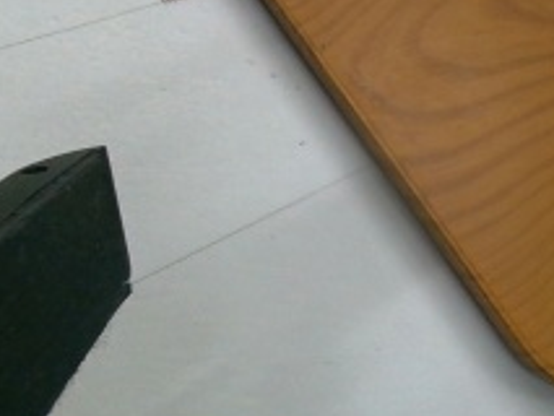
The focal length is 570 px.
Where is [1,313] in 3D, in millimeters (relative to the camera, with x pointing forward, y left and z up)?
(67, 30, -12)

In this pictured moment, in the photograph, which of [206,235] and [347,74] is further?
[347,74]

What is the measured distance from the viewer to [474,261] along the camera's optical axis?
0.181 meters

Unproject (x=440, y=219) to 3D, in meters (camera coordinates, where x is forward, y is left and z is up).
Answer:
(0.181, -0.054, -0.004)

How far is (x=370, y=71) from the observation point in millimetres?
210

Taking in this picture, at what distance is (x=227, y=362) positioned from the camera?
0.535 ft

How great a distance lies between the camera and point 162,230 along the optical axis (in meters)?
0.178

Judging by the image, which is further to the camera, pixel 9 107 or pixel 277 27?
pixel 277 27

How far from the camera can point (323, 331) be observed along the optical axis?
17.0 centimetres

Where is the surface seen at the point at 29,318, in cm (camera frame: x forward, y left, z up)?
(7.1, 2.9, -1.3)

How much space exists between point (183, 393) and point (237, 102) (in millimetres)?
98

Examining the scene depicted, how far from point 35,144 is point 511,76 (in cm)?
17.3

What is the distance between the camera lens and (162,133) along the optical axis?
0.631 feet

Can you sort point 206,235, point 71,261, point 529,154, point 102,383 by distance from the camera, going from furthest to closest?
point 529,154 > point 206,235 > point 102,383 > point 71,261

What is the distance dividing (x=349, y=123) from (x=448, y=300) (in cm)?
7.2

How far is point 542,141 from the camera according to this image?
20.6 centimetres

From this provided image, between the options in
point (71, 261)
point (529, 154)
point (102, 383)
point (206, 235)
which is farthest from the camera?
point (529, 154)

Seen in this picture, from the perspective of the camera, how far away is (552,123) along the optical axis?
0.210 meters

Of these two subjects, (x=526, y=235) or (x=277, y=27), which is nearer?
(x=526, y=235)

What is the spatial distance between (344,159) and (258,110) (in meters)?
0.035

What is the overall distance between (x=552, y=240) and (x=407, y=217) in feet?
0.176

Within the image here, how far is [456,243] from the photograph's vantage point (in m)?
0.179

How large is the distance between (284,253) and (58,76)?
0.094 m
